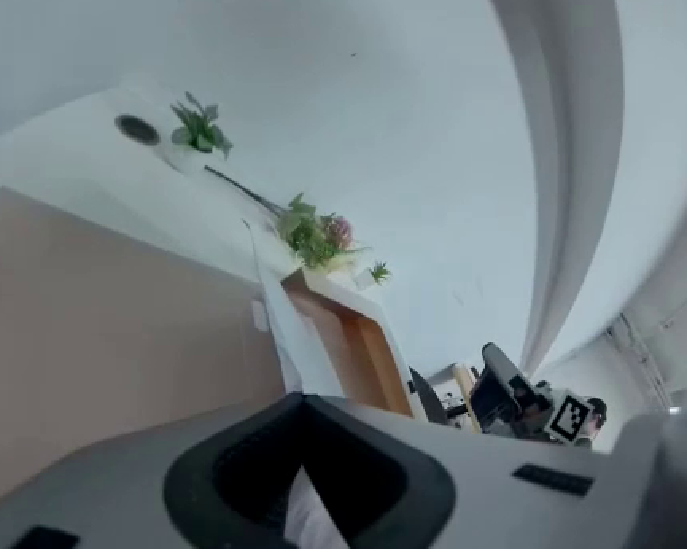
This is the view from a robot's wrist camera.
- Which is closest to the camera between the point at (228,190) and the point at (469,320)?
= point at (228,190)
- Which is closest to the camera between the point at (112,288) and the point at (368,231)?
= point at (112,288)
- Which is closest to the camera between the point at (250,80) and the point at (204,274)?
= point at (204,274)
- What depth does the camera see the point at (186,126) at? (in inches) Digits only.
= 8.6
